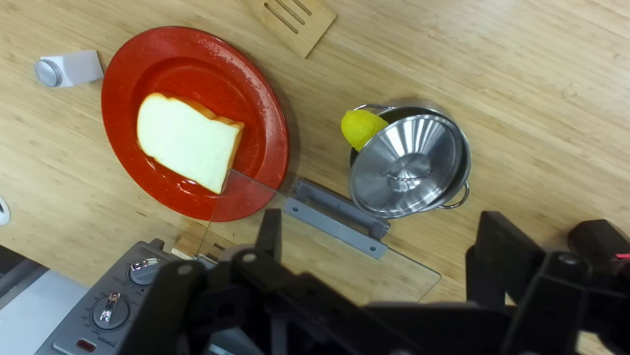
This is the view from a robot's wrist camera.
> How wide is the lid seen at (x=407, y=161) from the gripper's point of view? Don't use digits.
Five inches
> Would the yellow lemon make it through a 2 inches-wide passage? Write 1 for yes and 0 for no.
1
